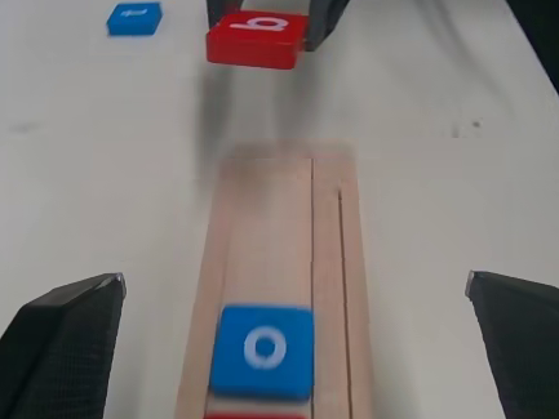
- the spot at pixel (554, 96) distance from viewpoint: 10.6 inches
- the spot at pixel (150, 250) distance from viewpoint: 7.9 inches
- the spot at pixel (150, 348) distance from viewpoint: 6.7 inches
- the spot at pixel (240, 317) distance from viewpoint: 6.4 inches
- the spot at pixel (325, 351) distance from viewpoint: 6.3 inches
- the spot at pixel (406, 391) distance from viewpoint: 6.2 inches
